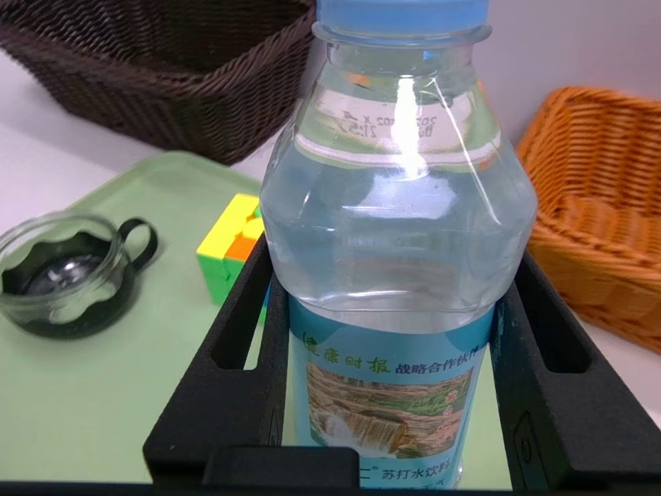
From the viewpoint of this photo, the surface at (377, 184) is 8.3 centimetres away.
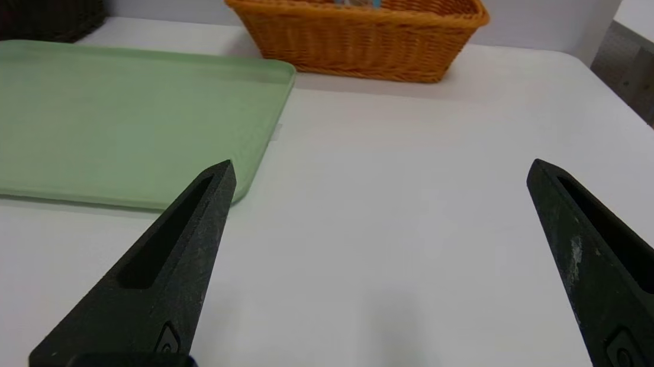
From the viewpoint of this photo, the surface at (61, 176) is 31.1 centimetres away.
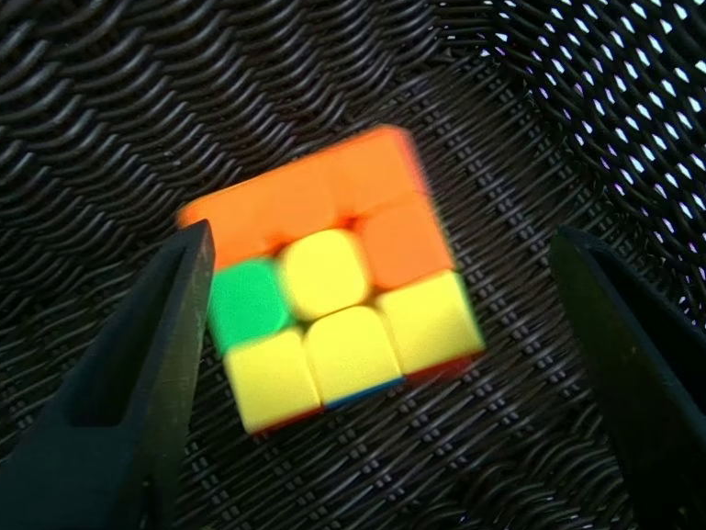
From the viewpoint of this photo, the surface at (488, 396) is 19.3 centimetres away.
